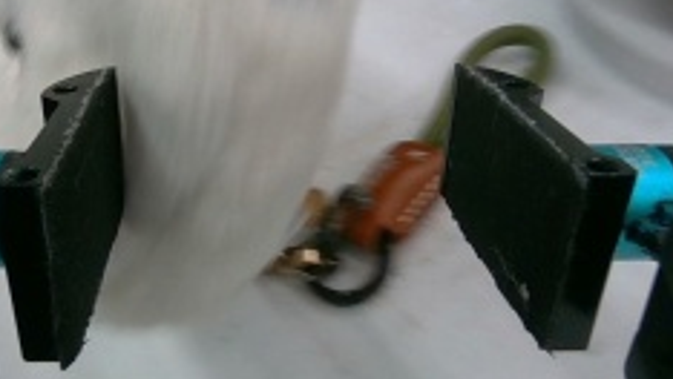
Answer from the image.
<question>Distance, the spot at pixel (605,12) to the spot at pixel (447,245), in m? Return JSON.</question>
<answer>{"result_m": 0.104}</answer>
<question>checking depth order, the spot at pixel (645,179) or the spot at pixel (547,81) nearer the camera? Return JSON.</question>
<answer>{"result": "spot at pixel (645,179)"}</answer>
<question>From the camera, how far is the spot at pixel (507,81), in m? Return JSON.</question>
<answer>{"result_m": 0.104}</answer>
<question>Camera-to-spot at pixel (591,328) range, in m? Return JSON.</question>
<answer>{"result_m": 0.089}</answer>
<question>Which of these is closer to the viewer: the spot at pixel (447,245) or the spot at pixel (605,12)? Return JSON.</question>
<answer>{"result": "spot at pixel (447,245)"}</answer>
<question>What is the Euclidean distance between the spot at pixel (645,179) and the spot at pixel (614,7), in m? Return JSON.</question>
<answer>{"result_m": 0.160}</answer>
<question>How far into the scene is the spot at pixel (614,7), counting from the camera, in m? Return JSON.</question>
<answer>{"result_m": 0.227}</answer>
